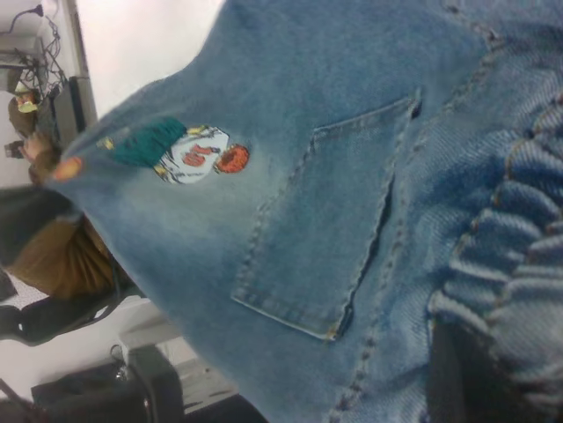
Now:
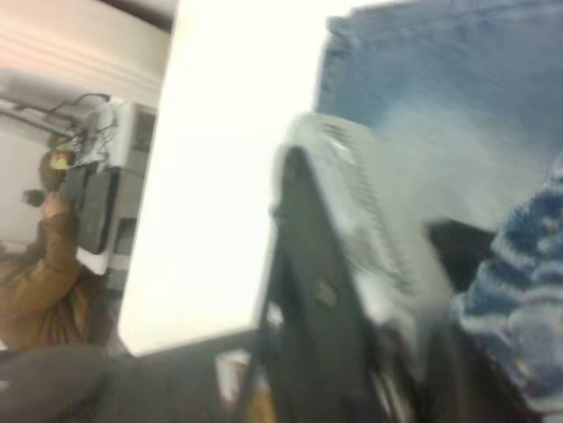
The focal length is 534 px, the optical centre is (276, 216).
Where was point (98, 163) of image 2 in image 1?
[57, 85]
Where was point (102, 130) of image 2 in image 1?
[48, 48]
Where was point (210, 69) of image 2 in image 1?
out of view
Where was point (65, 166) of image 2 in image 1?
[33, 106]
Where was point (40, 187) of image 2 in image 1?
[18, 136]
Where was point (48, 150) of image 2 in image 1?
[12, 95]
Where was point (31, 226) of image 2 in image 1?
[25, 177]
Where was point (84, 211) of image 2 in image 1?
[62, 137]
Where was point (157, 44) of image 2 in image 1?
out of view
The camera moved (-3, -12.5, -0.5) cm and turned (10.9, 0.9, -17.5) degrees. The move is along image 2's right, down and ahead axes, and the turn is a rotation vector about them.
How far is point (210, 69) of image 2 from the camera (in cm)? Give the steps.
Match in image 1: out of view, so can't triangulate
Estimated depth ≈ 72.4 cm
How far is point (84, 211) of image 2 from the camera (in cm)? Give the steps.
Match in image 1: (62, 137)
Lens distortion: small
Without the rotation = (62, 137) rotated by (-10.9, -0.9, 17.5) degrees = (75, 177)
Disparity in y = 177 − 211 = -34 px
Pixels from centre = 177 − 216 = -39 px
Depth = (focal length × move down − pixels from centre × move ahead) / disparity = (534 × (-12.5) − (-39) × (-0.5)) / (-34) = (-6675 − 19.5) / (-34) = -6694.5 / (-34) = 196.9 cm
